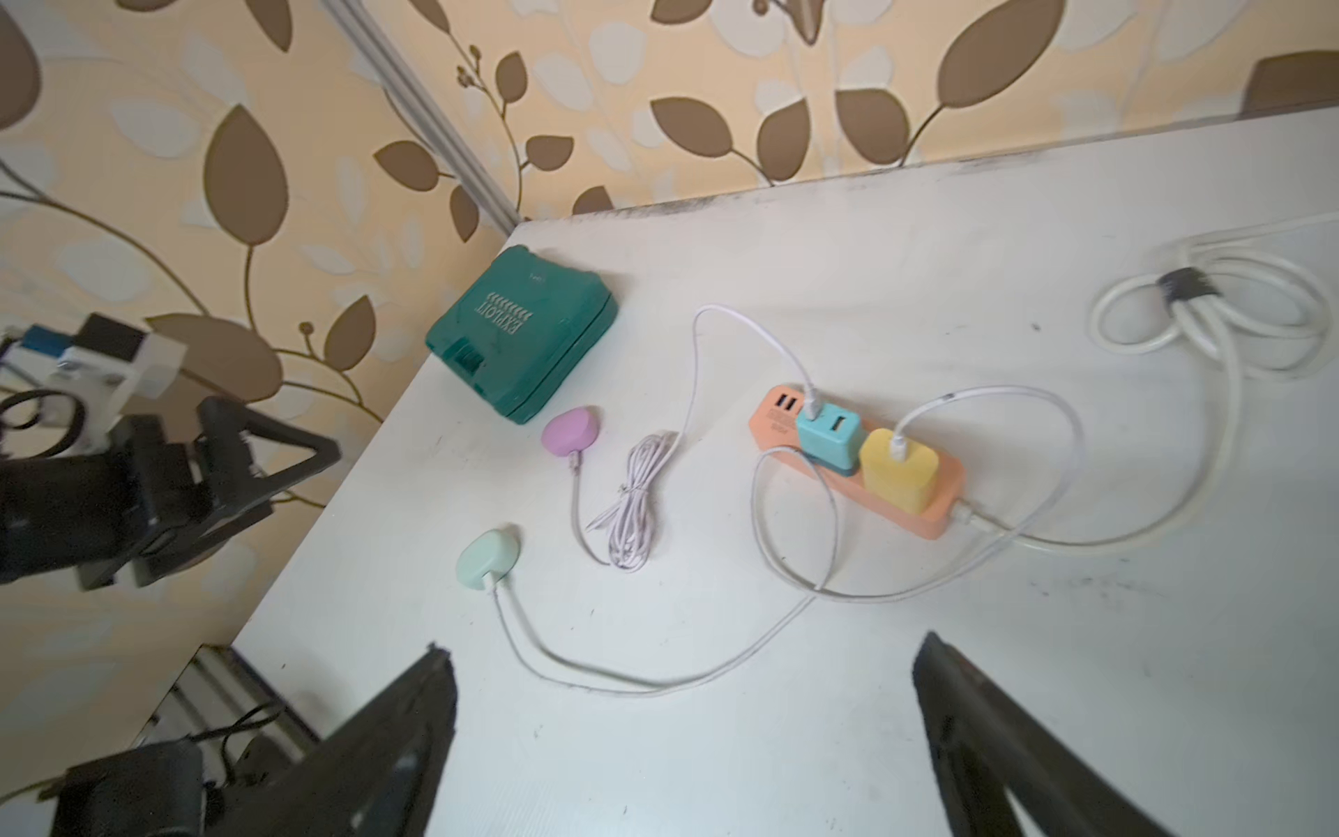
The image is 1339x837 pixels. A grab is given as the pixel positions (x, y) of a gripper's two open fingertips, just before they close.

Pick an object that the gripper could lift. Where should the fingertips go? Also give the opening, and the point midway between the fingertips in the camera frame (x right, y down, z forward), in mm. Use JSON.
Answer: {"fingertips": [[566, 463], [575, 406]], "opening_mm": 71, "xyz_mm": [-121, 24, 521]}

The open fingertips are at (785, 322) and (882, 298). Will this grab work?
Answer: No

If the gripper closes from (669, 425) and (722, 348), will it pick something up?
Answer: No

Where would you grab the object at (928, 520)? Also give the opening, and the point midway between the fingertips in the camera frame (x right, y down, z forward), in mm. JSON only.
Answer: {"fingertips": [[794, 478], [879, 412]], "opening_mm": 77, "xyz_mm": [116, 24, 348]}

